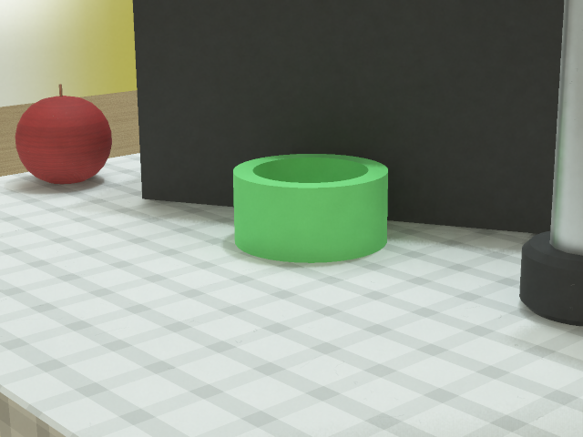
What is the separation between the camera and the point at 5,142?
449.3 centimetres

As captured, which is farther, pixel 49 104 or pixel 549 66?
pixel 49 104

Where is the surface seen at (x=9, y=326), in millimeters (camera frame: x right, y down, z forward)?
(-148, 57, 544)

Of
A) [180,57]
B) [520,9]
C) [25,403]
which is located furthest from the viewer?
[180,57]

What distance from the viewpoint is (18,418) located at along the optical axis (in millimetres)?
460

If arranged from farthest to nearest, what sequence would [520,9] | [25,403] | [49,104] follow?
[49,104], [520,9], [25,403]

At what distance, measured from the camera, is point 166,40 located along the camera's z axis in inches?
29.66

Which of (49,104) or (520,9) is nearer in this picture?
(520,9)

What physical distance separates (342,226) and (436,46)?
142mm

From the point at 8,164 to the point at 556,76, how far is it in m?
3.63

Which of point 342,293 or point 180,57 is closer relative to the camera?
point 342,293

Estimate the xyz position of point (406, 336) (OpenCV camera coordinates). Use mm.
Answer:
(58, 60, 525)

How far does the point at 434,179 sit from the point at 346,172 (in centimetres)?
6.1

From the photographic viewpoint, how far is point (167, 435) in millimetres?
423

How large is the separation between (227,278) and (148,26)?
0.765ft

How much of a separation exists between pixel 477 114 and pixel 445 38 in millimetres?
54

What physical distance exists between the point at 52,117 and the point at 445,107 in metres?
0.32

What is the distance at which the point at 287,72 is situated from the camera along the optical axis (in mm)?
727

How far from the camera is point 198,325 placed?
54.3cm

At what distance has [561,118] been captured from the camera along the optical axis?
53.4cm

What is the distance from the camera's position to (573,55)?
51.9 cm

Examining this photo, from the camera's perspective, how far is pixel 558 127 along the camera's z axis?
0.54m

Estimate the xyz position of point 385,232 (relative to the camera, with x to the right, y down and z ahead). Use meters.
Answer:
(0.062, 0.009, 0.677)
